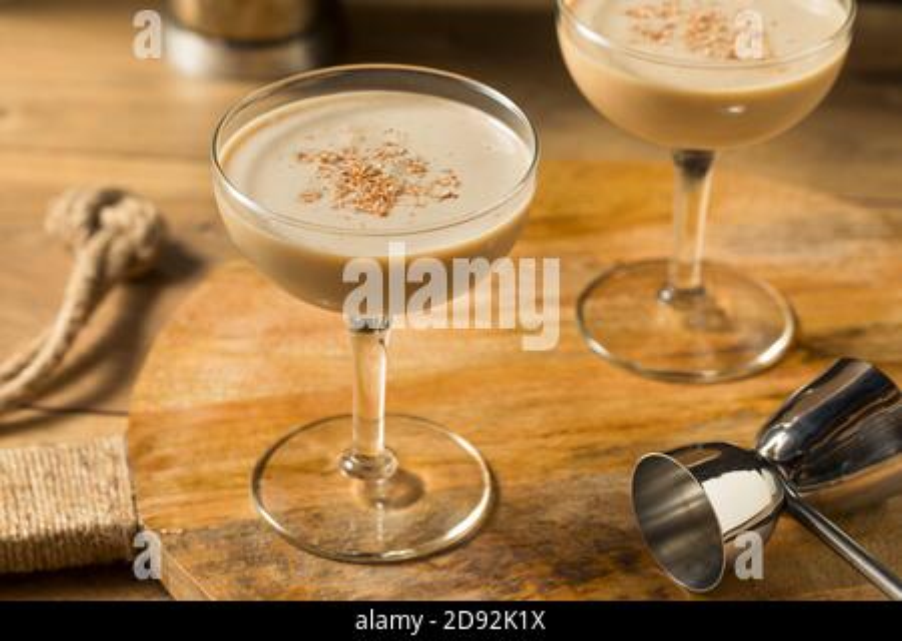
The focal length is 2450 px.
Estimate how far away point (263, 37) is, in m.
0.994
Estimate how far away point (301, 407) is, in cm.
75.7
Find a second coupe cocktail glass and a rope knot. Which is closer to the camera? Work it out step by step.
Second coupe cocktail glass: at (349, 211), depth ~ 65.5 cm
Rope knot: at (109, 229), depth ~ 84.1 cm
Comparison: 65.5 < 84.1
Closer: second coupe cocktail glass
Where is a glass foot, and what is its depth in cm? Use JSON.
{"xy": [373, 507], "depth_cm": 72.2}
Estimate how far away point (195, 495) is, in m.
0.716
